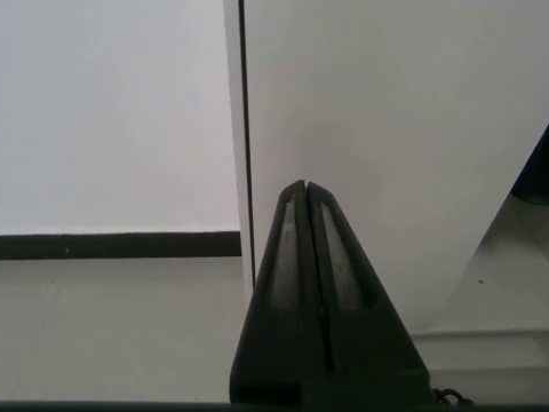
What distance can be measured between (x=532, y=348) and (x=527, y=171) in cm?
34.9

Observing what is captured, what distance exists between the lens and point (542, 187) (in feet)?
1.24

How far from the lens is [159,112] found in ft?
1.74

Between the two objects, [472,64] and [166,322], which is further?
[166,322]

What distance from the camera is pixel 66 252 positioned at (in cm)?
69.9

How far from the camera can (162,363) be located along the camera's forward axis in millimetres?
578

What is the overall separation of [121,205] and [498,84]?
1.888 feet

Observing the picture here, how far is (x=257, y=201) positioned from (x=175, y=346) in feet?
1.32

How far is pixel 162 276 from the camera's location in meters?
0.69

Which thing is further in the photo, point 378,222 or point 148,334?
point 148,334

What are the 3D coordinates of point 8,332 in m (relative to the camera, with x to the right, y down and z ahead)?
(-0.438, 0.208, 0.613)

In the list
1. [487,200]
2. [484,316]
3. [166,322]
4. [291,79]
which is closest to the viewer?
[291,79]

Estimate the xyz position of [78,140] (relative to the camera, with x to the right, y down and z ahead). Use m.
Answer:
(-0.292, -0.098, 0.559)

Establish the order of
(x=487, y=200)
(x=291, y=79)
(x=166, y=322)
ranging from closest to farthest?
1. (x=291, y=79)
2. (x=487, y=200)
3. (x=166, y=322)

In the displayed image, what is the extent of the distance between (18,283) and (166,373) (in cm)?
33.8

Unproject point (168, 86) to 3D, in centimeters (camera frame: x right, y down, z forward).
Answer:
(-14.2, -16.0, 50.6)

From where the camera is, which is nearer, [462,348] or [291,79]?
[291,79]

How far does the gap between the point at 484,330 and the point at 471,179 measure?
0.29 meters

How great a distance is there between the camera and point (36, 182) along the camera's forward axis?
60.7 centimetres

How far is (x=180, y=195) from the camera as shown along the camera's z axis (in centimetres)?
63.1

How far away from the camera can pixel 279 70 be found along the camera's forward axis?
22.8 cm

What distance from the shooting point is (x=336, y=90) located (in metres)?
0.24

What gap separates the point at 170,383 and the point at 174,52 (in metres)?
0.47
